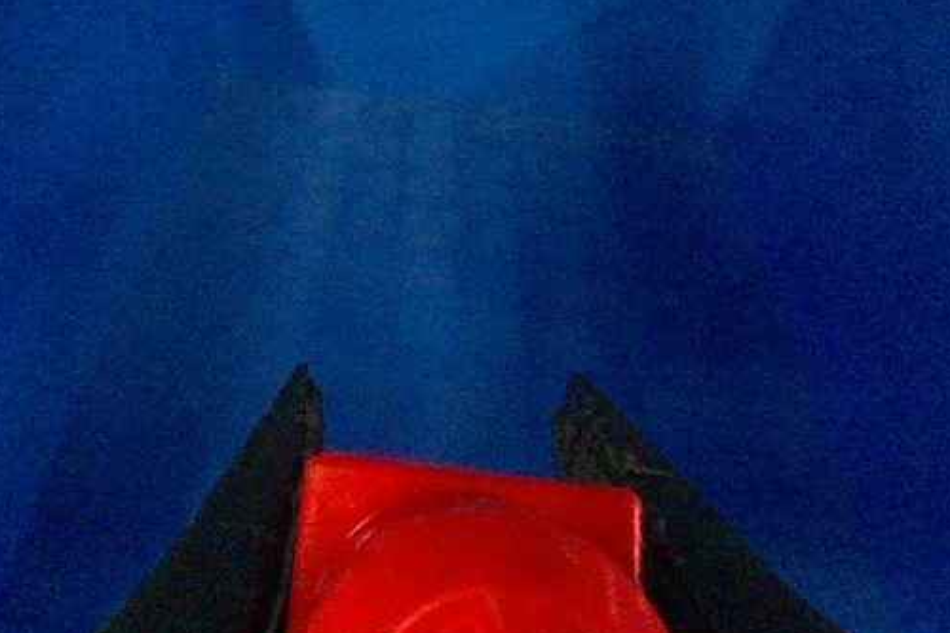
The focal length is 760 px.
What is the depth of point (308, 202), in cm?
40.1
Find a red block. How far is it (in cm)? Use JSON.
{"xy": [477, 556], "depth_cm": 6.5}
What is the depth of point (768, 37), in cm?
42.4
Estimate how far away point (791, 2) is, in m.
0.408
